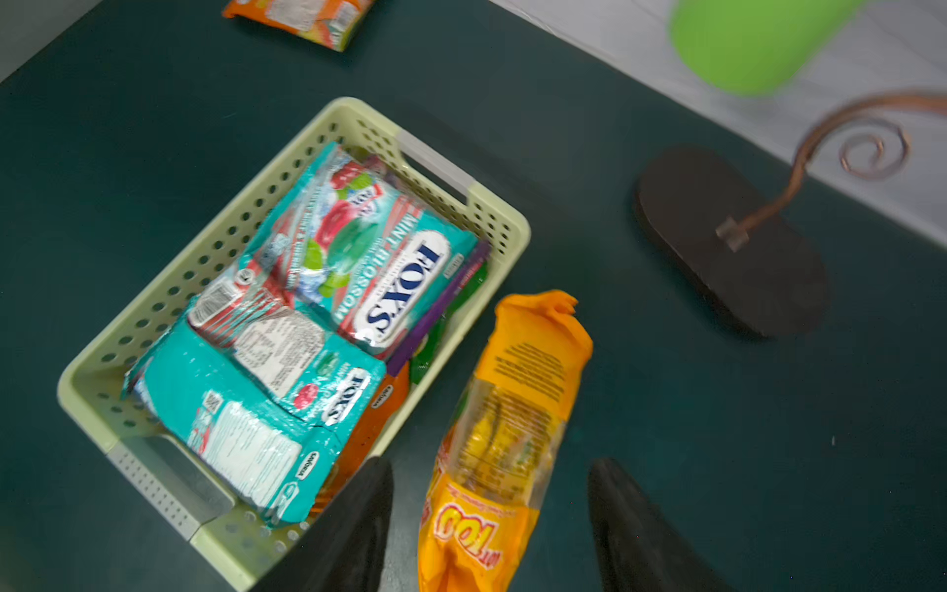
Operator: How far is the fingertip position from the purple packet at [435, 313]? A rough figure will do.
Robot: 20 centimetres
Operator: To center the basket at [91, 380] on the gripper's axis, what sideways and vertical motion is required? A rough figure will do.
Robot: Left by 29 centimetres, down by 8 centimetres
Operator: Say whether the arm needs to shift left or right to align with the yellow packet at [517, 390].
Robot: Right
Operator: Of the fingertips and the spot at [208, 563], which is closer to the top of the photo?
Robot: The fingertips
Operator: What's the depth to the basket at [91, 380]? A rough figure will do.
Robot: 24 centimetres
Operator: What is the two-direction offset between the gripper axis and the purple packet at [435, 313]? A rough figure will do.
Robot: Left by 5 centimetres, down by 6 centimetres
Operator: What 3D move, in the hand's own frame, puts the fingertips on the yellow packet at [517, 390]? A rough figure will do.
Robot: Right by 2 centimetres, down by 4 centimetres, forward by 8 centimetres
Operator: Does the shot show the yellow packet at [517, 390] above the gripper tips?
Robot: Yes
